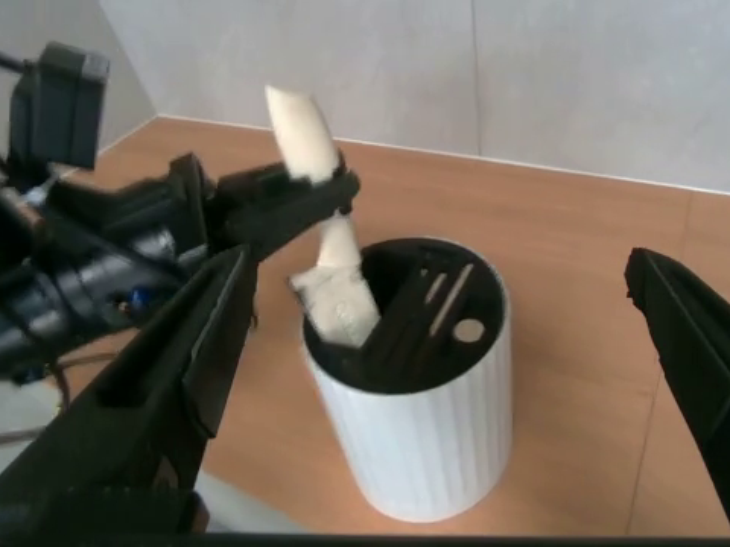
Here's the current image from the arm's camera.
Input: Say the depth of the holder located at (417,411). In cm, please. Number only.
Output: 29.7
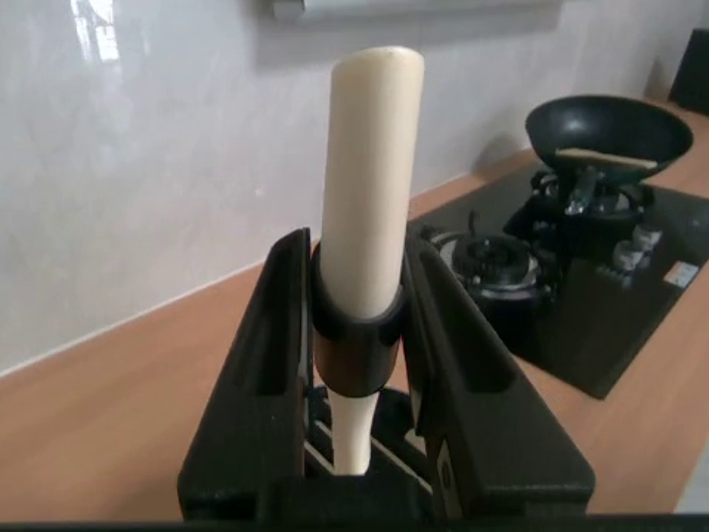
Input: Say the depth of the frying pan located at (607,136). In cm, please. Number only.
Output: 89.9
